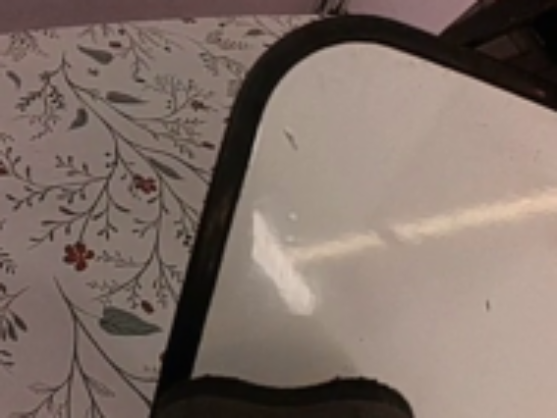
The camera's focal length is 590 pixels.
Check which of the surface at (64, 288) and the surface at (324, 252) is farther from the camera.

The surface at (64, 288).

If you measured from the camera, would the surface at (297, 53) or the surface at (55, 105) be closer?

The surface at (297, 53).

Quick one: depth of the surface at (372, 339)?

Approx. 0.105 m.

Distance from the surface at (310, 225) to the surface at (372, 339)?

Approx. 0.024 m.

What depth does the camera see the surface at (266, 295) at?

Approx. 0.102 m.

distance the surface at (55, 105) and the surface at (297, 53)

Approx. 0.332 m.

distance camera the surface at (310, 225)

Approx. 0.104 m.

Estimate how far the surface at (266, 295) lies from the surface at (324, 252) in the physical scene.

Approx. 0.013 m.

